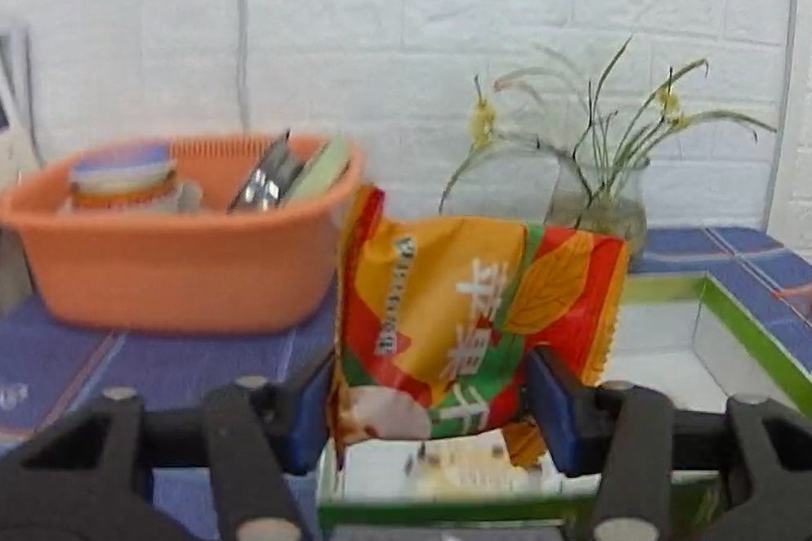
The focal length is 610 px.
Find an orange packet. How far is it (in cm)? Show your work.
Location: (473, 320)
Opposite edges: (448, 437), (492, 218)
Span in pixels = sqrt((492 - 448)**2 + (437 - 218)**2) = 223 px
True span ~ 5.4 cm
Depth = focal length * true span / span in pixels = 610 * 5.4 / 223 = 14.8 cm
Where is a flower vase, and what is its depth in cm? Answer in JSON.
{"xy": [600, 206], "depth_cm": 59.8}
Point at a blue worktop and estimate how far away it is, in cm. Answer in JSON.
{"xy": [48, 386], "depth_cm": 38.5}
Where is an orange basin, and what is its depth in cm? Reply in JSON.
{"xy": [179, 263], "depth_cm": 42.9}
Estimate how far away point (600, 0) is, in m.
0.650
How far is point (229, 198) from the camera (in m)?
0.656
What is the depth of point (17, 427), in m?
0.332
